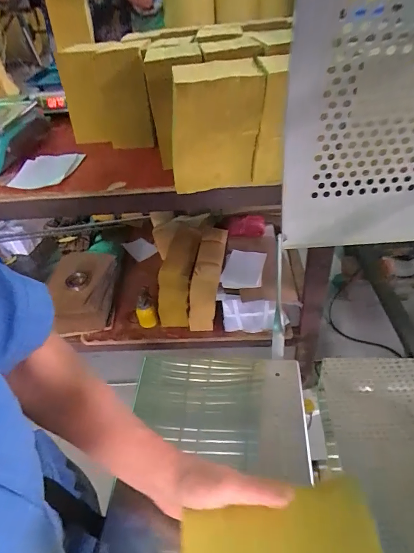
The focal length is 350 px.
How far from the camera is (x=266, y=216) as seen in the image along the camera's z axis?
48.88 inches

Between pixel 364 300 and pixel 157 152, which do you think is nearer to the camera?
pixel 157 152

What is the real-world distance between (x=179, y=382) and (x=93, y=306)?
38.5 centimetres

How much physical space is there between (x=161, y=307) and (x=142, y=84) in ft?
2.062

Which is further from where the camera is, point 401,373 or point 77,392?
point 401,373

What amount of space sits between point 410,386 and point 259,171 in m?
0.654

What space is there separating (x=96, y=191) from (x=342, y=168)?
50.2 cm

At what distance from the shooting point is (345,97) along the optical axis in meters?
0.504

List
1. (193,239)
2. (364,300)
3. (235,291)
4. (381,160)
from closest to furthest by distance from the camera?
(381,160) → (235,291) → (193,239) → (364,300)

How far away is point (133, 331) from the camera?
1.132 m

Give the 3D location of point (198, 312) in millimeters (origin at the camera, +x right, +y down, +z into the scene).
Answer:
(-27, 109, 1084)

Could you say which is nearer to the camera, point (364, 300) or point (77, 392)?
point (77, 392)

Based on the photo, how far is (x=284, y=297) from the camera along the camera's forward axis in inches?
40.65

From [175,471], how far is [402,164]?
559mm

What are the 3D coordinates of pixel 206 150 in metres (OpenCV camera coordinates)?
(-0.001, -0.271, 0.754)

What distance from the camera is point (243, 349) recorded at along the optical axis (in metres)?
1.061

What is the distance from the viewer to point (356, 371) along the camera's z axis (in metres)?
0.918

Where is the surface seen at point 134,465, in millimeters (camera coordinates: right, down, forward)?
(-69, 179, 334)

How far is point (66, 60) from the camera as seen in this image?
0.861 m

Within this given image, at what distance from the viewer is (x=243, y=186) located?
0.762 metres

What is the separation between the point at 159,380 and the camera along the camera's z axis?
114.2cm

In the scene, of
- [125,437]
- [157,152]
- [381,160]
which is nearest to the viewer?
[125,437]

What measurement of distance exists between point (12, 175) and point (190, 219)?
57.8 cm
